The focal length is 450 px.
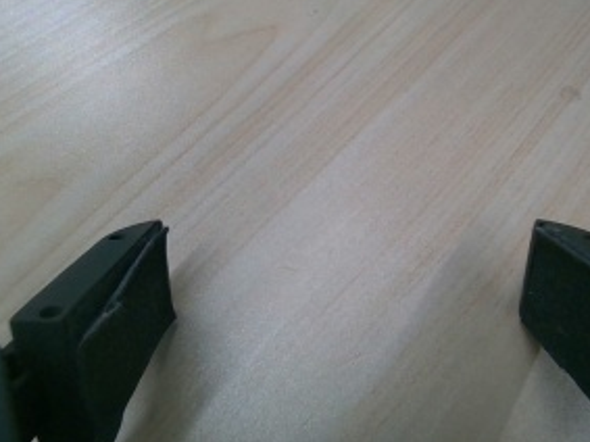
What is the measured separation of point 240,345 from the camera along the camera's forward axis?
10.2cm

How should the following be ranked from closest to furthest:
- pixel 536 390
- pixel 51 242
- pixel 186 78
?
pixel 536 390
pixel 51 242
pixel 186 78

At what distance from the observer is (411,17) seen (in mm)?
152

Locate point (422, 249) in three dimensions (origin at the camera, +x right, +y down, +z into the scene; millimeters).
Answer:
(32, 7, 112)

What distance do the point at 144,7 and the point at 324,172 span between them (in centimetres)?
9.0

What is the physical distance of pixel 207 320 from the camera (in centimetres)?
10.5

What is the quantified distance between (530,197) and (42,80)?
0.150m

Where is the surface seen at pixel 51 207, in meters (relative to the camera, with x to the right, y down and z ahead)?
(-0.065, -0.004, 0.122)

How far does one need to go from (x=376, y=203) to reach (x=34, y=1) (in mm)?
138

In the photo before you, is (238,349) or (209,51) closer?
(238,349)

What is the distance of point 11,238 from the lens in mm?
118

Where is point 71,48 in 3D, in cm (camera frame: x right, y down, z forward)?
(-7.3, -5.7, 14.9)

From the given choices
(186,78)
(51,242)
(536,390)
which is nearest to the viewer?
(536,390)

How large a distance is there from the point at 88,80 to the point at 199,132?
0.043m

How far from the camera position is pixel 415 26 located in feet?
0.492

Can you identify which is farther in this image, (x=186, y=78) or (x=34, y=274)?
(x=186, y=78)

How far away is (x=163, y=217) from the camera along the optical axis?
0.387ft

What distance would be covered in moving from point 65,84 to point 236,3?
0.062 meters

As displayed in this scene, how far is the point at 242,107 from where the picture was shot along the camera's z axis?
134mm

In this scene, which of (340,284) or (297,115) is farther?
(297,115)

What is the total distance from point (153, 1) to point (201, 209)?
85mm

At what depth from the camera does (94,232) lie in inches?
4.64

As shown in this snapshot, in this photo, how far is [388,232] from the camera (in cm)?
11.4
